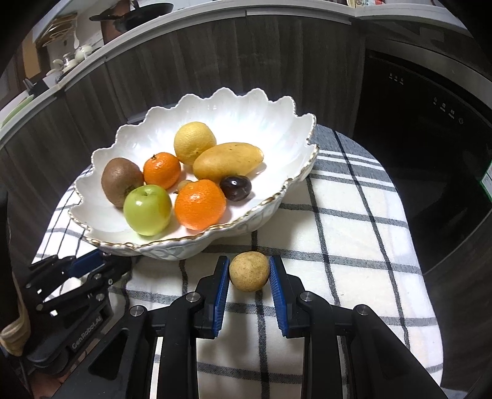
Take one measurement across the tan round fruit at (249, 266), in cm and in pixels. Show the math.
True size ≈ 2.5 cm
Opposite edges: (249, 251), (249, 292)
Apparent size = 292 − 251 = 41 px
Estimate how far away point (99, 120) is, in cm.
63.8
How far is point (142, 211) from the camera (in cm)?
14.4
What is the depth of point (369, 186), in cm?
19.6
